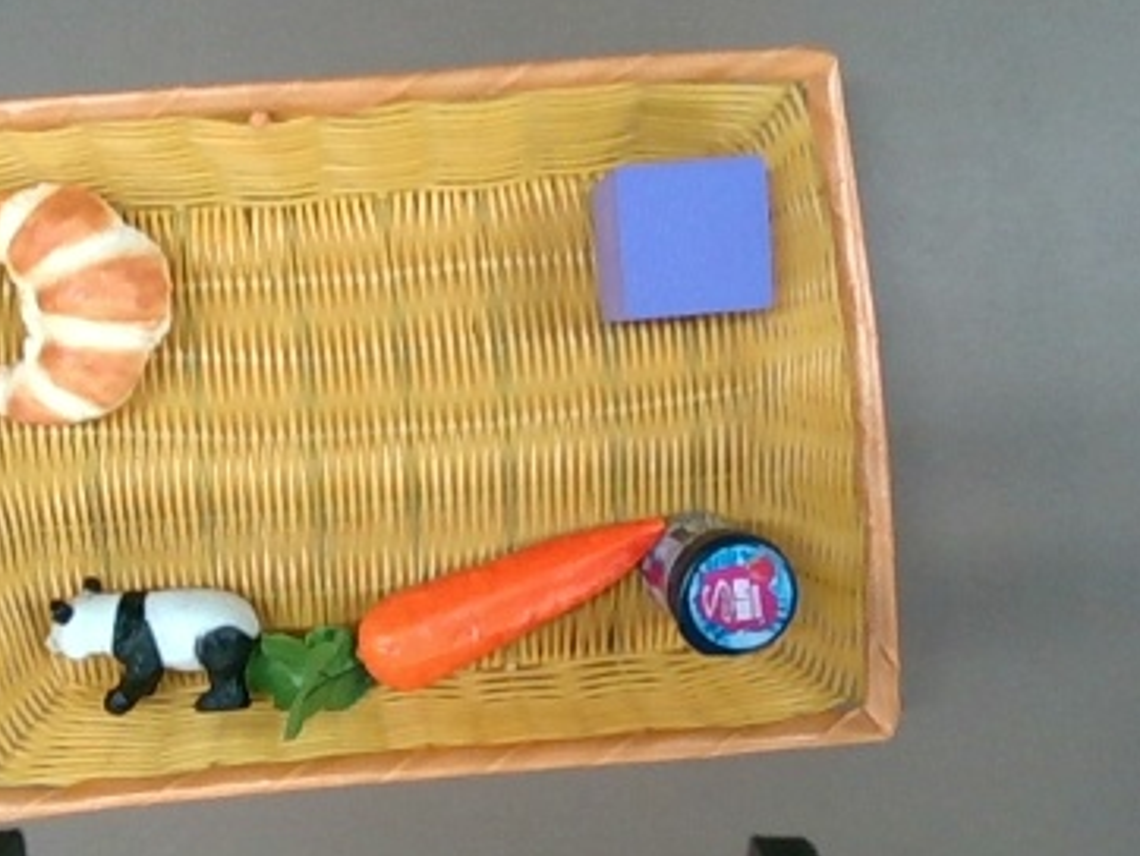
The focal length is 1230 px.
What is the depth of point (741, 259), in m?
0.483
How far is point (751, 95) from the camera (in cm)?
49.5
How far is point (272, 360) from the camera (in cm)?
53.8
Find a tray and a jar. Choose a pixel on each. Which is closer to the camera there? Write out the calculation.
Tray: pixel (395, 394), depth ≈ 54.2 cm
Jar: pixel (716, 574), depth ≈ 46.8 cm
Compare the depths: 46.8 < 54.2
Closer: jar
